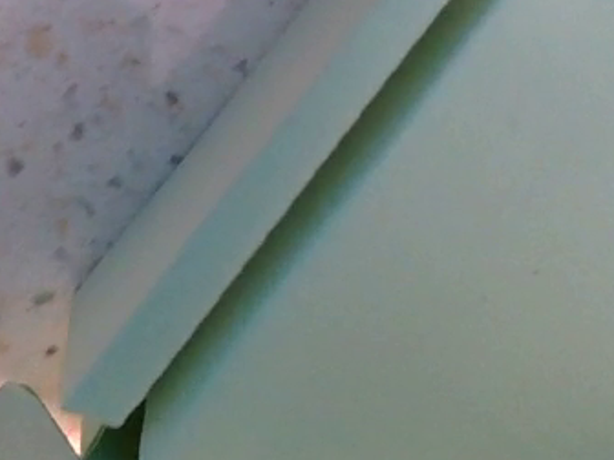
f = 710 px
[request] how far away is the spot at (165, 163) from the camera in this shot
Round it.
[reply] 10 centimeters.
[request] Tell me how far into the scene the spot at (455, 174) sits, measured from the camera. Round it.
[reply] 7 centimeters.
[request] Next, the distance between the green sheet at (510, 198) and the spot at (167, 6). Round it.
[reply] 5 centimeters.
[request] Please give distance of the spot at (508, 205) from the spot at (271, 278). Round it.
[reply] 3 centimeters.
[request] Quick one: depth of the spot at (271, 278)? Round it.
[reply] 7 centimeters.
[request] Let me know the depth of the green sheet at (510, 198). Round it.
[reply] 8 centimeters.
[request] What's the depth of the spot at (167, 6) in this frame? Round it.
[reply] 10 centimeters.
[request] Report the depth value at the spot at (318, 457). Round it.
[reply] 8 centimeters.
